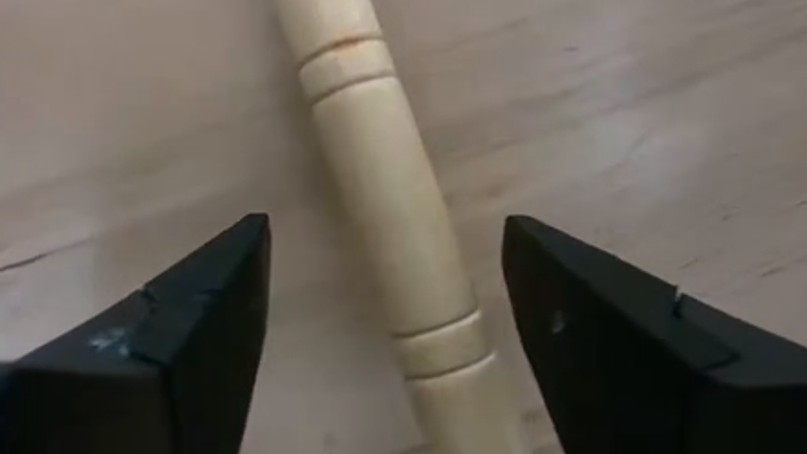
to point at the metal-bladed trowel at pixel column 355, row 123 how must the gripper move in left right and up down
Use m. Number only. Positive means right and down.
[-0.006, -0.023]

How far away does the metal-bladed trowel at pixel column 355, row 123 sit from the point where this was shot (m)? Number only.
0.106

